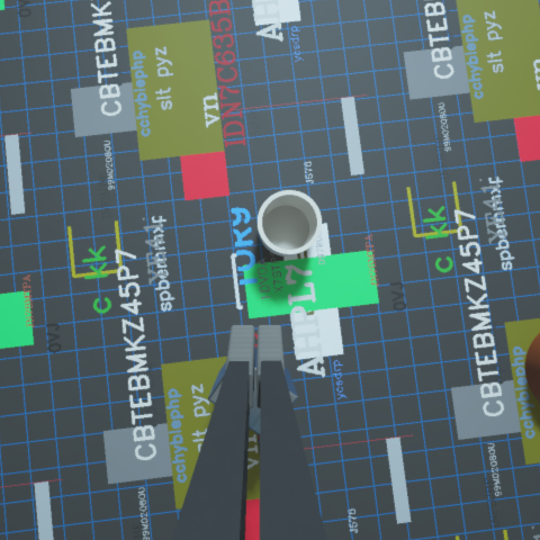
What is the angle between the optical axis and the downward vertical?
2°
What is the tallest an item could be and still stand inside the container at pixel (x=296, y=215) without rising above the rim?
32mm
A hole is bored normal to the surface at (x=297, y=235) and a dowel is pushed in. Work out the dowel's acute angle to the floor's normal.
0°
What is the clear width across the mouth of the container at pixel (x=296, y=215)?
28mm
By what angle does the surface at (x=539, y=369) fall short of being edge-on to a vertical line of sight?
2°
